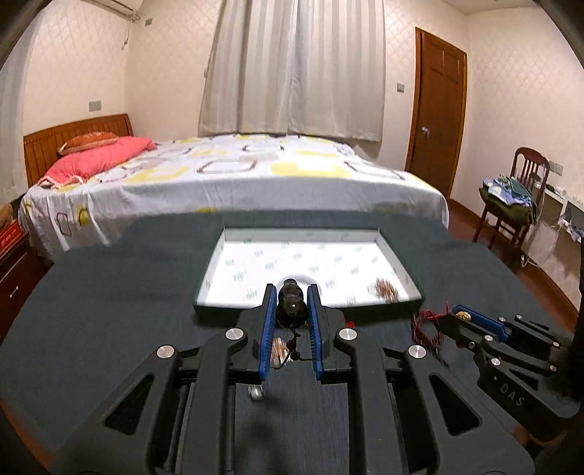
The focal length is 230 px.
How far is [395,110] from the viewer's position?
1.805m

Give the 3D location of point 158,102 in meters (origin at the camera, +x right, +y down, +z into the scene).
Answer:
(-1.268, -1.264, 1.577)

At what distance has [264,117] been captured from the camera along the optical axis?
172.7 centimetres

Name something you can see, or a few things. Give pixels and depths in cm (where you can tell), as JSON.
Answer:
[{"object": "green tray", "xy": [401, 263], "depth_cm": 36.3}, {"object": "chair", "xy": [514, 213]}, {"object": "dark bead pendant", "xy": [291, 306], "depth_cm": 10.6}]

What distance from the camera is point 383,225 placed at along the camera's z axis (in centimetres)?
58.1

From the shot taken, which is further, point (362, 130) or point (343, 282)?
point (362, 130)

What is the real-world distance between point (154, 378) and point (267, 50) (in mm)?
2120

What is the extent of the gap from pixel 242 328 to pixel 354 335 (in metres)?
0.043

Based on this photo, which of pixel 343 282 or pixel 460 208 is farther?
pixel 460 208

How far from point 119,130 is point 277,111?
1.520m

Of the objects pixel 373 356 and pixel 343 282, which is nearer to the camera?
pixel 373 356

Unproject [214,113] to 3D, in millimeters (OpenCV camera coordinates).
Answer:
(-682, -1063, 1672)

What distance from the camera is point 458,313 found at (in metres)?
0.140

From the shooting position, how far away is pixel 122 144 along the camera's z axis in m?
1.088

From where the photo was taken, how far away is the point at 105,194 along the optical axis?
0.587m

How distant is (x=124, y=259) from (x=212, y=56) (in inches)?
77.21

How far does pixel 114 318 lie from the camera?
0.800ft

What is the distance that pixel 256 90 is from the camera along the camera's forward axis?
159.4 cm
